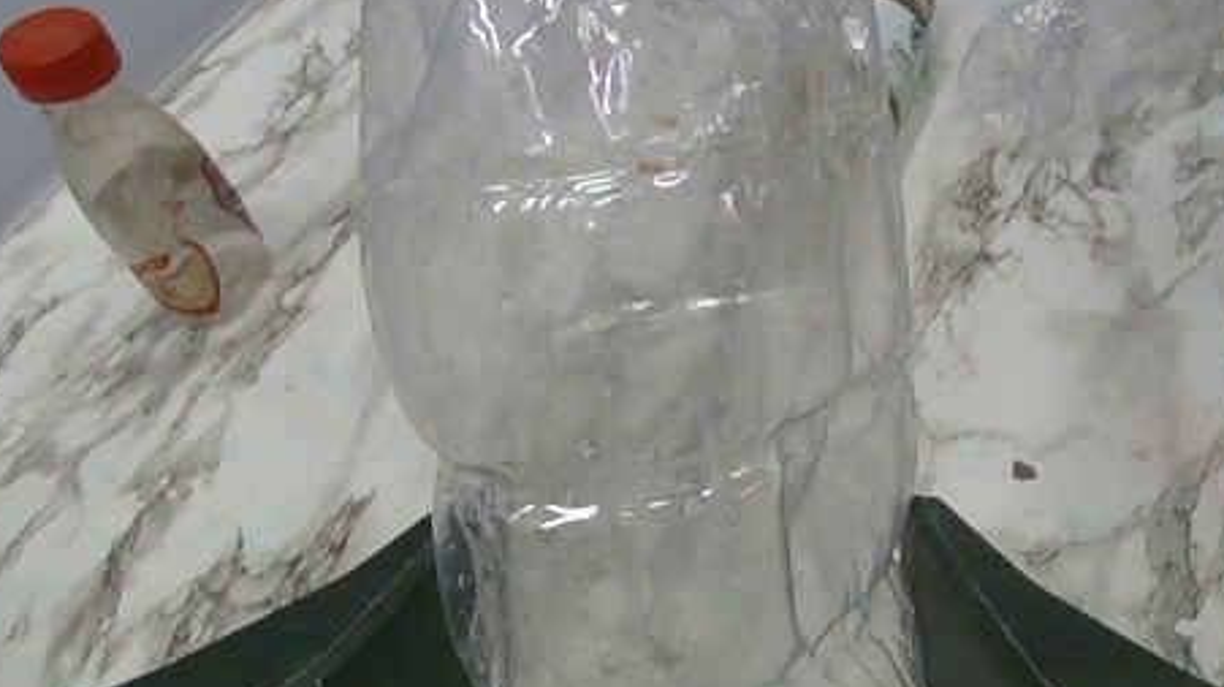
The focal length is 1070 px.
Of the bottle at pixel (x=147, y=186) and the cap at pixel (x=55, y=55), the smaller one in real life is the cap.
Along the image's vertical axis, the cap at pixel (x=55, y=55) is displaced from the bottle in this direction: up.
